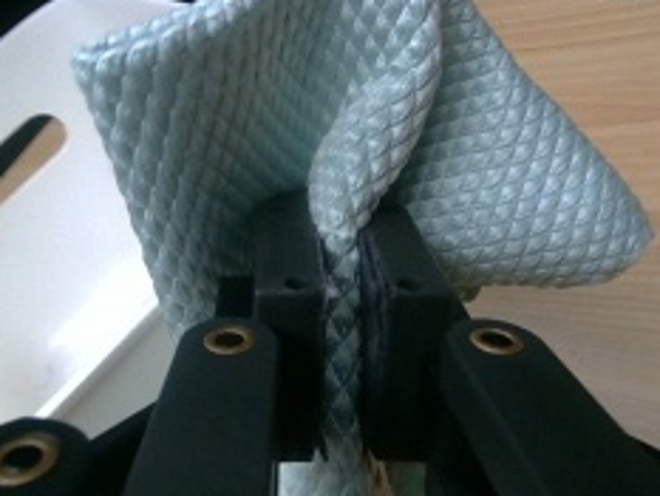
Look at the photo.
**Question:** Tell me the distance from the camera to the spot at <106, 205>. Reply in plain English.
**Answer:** Around 12.7in.

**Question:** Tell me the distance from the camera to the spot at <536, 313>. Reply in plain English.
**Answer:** Around 9.3in.

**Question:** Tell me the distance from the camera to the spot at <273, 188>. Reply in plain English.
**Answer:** Around 4.1in.

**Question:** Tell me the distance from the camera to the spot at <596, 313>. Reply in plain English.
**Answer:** Around 8.9in.

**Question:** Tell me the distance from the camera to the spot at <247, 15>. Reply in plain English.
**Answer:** Around 3.4in.

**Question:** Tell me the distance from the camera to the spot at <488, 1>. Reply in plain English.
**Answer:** Around 15.0in.

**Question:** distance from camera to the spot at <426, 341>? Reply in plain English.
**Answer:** Depth: 3.1in.

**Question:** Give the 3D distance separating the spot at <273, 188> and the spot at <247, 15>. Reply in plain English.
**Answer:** I get 1.2in.

